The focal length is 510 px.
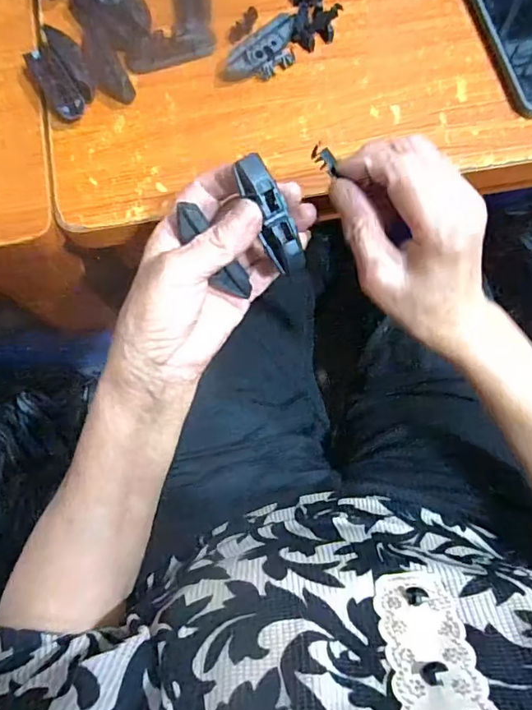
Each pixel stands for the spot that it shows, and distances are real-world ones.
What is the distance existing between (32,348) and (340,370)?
535 mm

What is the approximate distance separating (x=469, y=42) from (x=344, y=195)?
0.250 metres

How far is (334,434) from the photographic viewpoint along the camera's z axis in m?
0.457

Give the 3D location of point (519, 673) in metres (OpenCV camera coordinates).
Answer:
(0.108, 0.136, 0.212)

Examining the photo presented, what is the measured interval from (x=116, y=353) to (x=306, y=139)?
0.229 metres

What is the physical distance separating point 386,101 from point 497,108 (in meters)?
0.089

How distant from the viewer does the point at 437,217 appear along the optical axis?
260mm

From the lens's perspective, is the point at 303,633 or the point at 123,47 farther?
the point at 123,47

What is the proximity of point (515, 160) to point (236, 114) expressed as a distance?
0.224m

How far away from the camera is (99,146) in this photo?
1.339ft

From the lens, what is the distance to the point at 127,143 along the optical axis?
409mm

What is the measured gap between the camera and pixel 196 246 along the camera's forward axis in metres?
0.297

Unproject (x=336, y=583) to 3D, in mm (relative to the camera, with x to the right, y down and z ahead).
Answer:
(36, 115, 254)

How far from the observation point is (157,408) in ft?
1.056

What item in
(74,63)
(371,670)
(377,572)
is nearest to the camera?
(371,670)

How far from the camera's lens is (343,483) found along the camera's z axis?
1.430ft

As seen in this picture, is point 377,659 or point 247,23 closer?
point 377,659

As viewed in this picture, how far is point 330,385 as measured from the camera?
46.7cm

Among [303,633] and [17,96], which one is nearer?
[303,633]

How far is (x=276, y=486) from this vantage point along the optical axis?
1.419 ft

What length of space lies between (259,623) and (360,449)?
236 millimetres

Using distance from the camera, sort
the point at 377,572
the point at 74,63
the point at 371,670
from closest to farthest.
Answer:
1. the point at 371,670
2. the point at 377,572
3. the point at 74,63

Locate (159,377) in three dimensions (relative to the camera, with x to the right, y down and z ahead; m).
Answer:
(-0.065, 0.014, 0.315)
